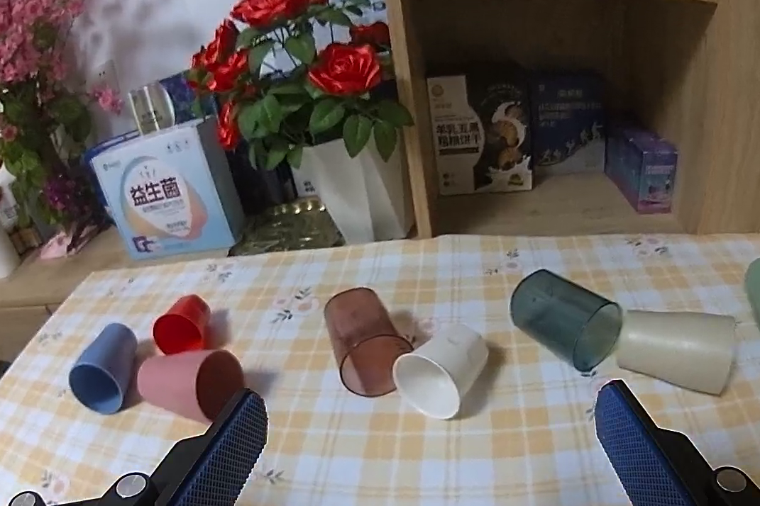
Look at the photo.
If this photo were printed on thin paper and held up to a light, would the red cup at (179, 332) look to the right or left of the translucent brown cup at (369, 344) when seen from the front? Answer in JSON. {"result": "left"}
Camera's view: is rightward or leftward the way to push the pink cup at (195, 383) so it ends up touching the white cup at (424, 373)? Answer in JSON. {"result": "rightward"}
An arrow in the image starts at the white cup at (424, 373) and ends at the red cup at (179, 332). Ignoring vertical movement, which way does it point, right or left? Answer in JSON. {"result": "left"}
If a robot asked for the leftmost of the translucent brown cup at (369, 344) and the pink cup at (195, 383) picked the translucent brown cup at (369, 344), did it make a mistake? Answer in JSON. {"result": "yes"}
